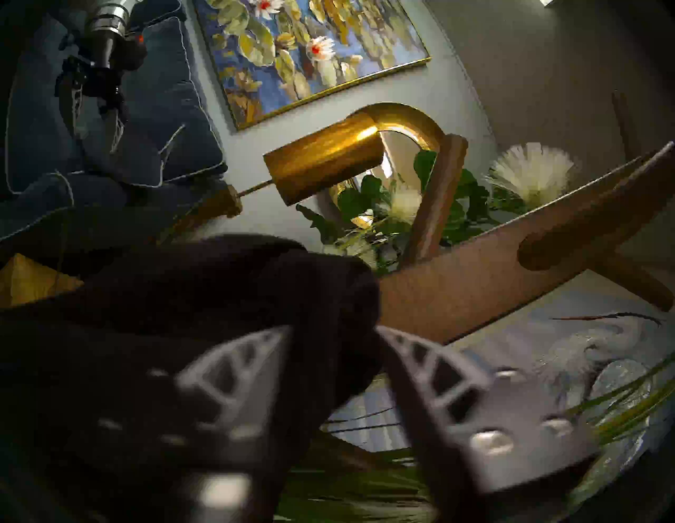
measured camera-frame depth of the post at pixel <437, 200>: 21.0 cm.
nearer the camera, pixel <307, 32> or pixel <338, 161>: Pixel <338, 161>.
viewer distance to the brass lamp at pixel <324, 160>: 90.1 cm.
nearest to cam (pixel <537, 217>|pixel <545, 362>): Pixel <537, 217>.
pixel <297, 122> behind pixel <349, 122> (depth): 51.8 cm.
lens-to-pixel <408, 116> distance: 137.2 cm.
